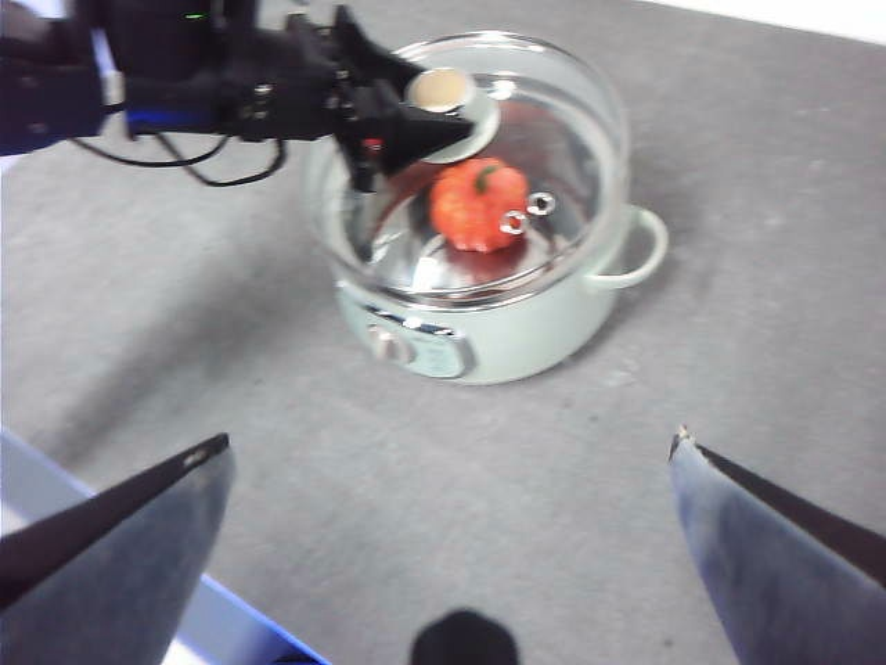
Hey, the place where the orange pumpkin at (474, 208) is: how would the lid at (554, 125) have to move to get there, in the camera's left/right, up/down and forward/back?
2.6 in left, 2.8 in down, 0.4 in back.

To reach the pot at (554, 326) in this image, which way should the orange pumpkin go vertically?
Down.

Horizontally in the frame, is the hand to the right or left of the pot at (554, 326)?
Left.

